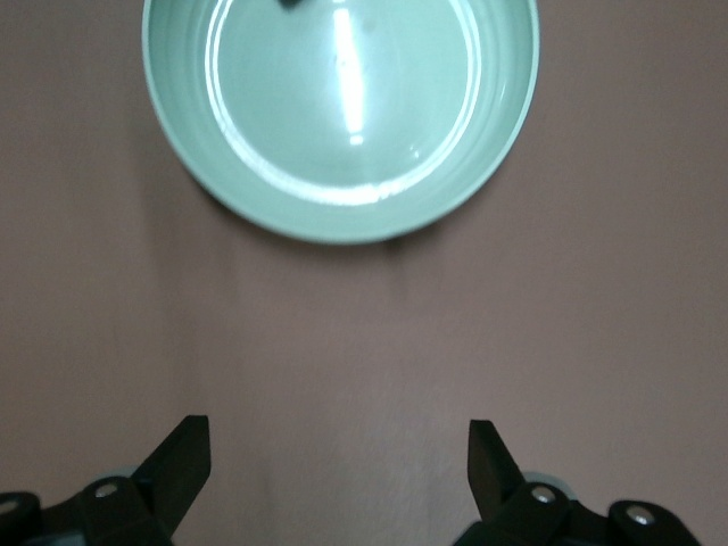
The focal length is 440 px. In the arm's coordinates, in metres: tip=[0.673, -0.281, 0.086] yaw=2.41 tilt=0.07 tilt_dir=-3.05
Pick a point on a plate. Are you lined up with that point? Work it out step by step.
Plate: pixel (341, 216)
Spot straight below the gripper: (342, 379)
Error right in the picture ≈ 0.002 m
Error up in the picture ≈ 0.092 m
Picture right, in the arm's axes = (cos(yaw), sin(yaw)) = (cos(2.41), sin(2.41)) = (-0.744, 0.668)
Picture up, in the arm's axes = (-sin(yaw), cos(yaw)) = (-0.668, -0.744)
Move = error right · picture right + error up · picture up = 0.002 · (-0.744, 0.668) + 0.092 · (-0.668, -0.744) = (-0.063, -0.067) m
Target = tip + move = (0.673, -0.281) + (-0.063, -0.067) = (0.610, -0.348) m
Length of the move = √((-0.063)² + (-0.067)²) = 0.092 m
Lined up (within 0.02 m)? 0.092 ≥ 0.02, so no
